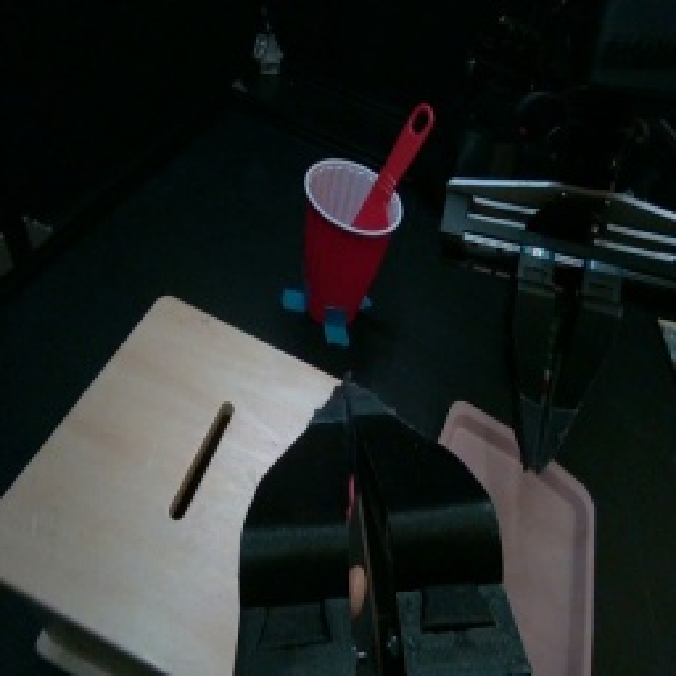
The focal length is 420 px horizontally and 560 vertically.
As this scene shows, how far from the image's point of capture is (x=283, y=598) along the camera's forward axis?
7.0cm

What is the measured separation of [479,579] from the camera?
0.072 metres

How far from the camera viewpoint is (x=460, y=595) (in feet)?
0.234
